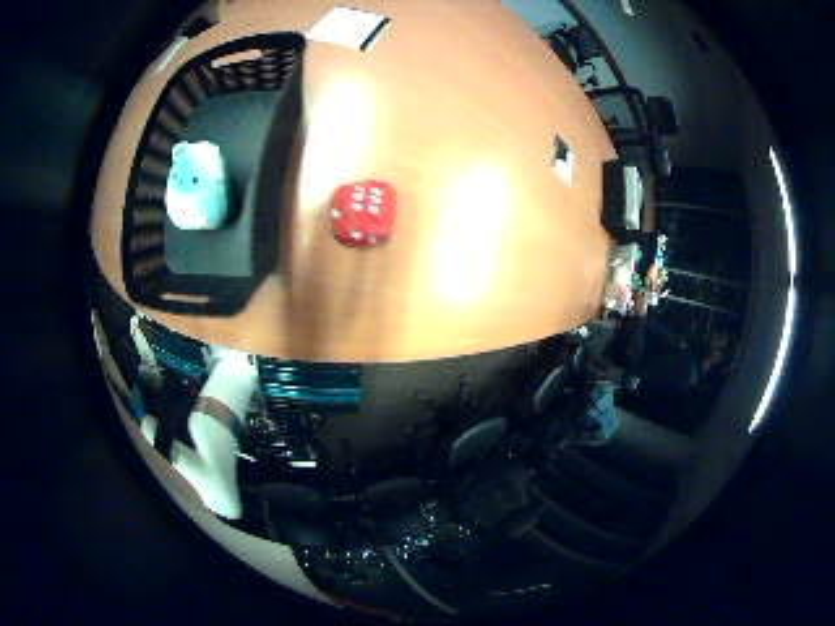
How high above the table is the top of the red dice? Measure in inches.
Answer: It reaches 2.2 inches.
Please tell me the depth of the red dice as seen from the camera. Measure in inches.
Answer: The red dice sits about 10.7 inches away.
